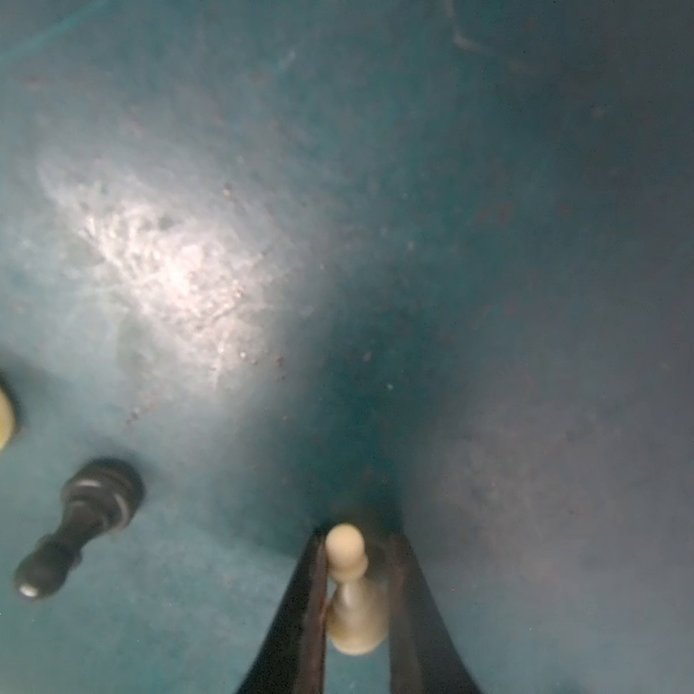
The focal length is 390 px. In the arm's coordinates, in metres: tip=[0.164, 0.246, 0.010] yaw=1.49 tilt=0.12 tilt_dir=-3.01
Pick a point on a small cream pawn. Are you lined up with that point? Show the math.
Small cream pawn: at (348, 607)
Where the gripper would land: (346, 564)
Offset right in the image ~ 0.001 m
Offset up in the image ~ -0.009 m
Image right, in the arm's axes = (cos(yaw), sin(yaw)) = (cos(1.49), sin(1.49)) = (0.081, 0.997)
Image up, in the arm's axes = (-sin(yaw), cos(yaw)) = (-0.997, 0.081)
Move = offset right * image right + offset up * image up = 0.001 * (0.081, 0.997) + (-0.009) * (-0.997, 0.081) = (0.009, 0.000) m
Target = tip + move = (0.164, 0.246) + (0.009, 0.000) = (0.173, 0.246) m
Length of the move = sqrt(0.009**2 + 0.000**2) = 0.009 m
Lined up (within 0.02 m)? 0.009 < 0.02, so yes
